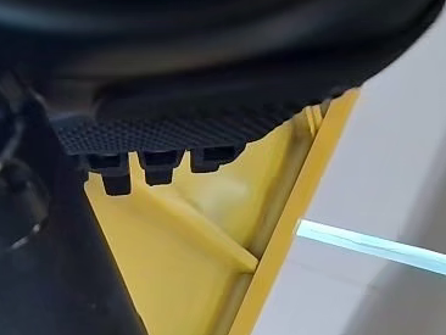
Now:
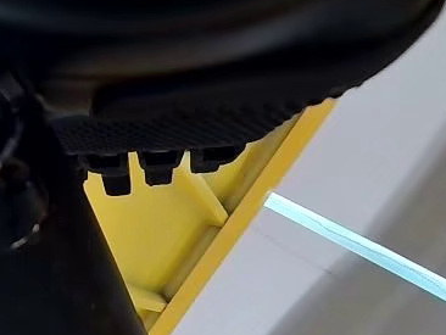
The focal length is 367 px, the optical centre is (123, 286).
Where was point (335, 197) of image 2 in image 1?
[358, 210]
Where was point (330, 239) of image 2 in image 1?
[365, 252]
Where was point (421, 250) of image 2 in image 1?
out of view
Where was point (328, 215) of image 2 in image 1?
[355, 228]
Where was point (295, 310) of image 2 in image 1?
[346, 332]
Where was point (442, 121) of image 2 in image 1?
out of view
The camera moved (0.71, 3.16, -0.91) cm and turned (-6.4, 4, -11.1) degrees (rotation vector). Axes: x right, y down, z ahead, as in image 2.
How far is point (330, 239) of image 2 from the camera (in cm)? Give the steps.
Same point in image 1: (365, 252)
Lens distortion: small
With the camera's turn undone = (365, 252) rotated by (6.4, -4, 11.1) degrees = (338, 256)
Shift in y = 256 − 239 = 17 px
Pixels from centre = 256 − 286 = -30 px
Depth = (focal length × move down − pixels from centre × move ahead) ÷ shift = (367 × 3.16 − (-30) × (-0.91)) ÷ 17 = (1159.72 − 27.3) ÷ 17 = 1132.42 ÷ 17 = 66.6 cm
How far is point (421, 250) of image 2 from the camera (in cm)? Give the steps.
Same point in image 1: out of view, so can't triangulate
Depth by eye ≈ 60.9 cm
